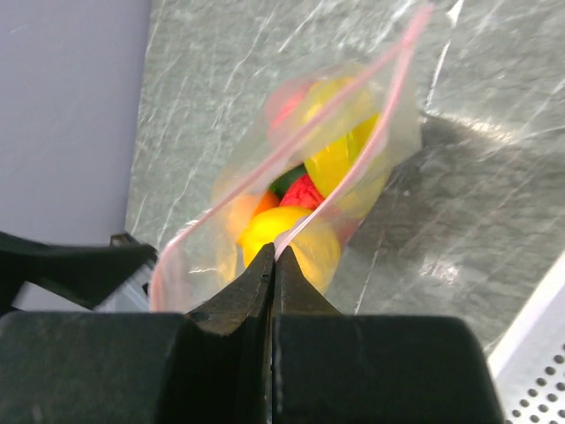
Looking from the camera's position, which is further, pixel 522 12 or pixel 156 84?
pixel 156 84

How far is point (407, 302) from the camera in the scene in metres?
0.337

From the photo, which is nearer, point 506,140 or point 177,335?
point 177,335

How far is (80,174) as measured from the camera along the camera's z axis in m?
0.617

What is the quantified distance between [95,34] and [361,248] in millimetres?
549

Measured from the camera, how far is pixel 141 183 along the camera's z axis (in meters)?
0.635

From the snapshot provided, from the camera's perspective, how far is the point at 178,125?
0.552 m

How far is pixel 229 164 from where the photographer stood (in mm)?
473

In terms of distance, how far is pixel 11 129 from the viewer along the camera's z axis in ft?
1.712

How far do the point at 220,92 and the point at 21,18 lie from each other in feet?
1.000

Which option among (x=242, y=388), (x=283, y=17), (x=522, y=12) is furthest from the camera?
(x=283, y=17)

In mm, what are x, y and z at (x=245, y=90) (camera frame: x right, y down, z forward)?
(-57, -157, 454)

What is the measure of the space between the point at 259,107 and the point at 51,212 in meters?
0.433

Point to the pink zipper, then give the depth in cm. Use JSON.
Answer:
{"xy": [411, 34], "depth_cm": 31.0}

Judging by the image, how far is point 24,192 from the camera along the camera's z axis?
1.842ft

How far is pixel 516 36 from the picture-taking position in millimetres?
268

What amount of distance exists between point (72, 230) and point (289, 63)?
509mm

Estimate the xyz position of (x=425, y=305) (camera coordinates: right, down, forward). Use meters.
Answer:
(0.129, 0.090, 0.326)
